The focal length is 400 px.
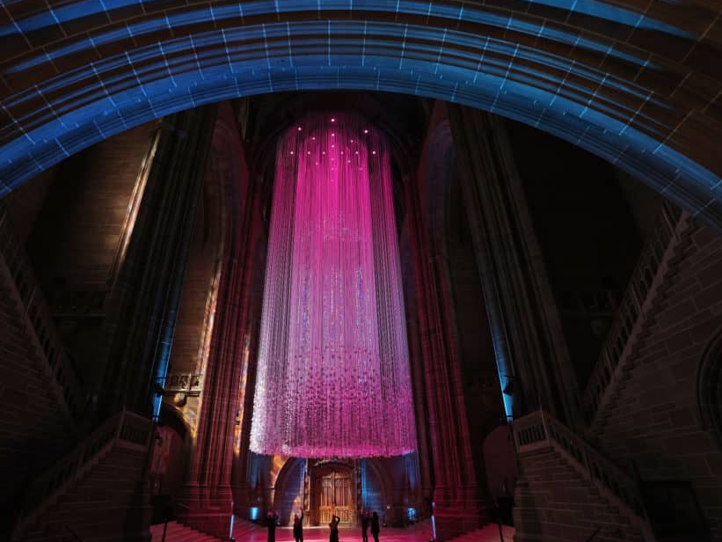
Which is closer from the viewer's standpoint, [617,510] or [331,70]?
[331,70]

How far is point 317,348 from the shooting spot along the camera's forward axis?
9.56 metres

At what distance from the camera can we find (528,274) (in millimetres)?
9274

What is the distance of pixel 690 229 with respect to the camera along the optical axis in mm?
5958

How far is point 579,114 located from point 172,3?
3824mm

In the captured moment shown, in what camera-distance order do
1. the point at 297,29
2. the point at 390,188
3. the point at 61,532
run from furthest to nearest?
the point at 390,188
the point at 61,532
the point at 297,29

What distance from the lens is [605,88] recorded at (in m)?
3.58

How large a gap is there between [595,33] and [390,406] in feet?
25.6

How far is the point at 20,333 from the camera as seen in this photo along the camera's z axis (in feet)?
19.8

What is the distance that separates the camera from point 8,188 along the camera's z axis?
308 centimetres

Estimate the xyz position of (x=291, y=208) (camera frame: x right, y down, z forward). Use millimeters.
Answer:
(-2135, -1872, 11974)

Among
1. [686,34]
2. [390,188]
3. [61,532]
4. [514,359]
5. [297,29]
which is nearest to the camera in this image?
[686,34]

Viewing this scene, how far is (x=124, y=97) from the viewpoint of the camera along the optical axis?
3.57 meters

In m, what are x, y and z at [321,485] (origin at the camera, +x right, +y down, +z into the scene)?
(-2.01, 10.52, 19.60)

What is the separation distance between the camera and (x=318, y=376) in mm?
9171

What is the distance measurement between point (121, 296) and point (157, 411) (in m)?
2.62

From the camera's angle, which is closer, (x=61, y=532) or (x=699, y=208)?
(x=699, y=208)

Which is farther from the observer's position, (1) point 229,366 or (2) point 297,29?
(1) point 229,366

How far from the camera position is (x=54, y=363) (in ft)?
22.2

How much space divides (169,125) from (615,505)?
477 inches

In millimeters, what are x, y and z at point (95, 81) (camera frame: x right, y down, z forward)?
(-2336, -1663, 3349)

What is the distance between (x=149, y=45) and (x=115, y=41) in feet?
0.89

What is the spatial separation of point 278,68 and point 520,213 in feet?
24.0
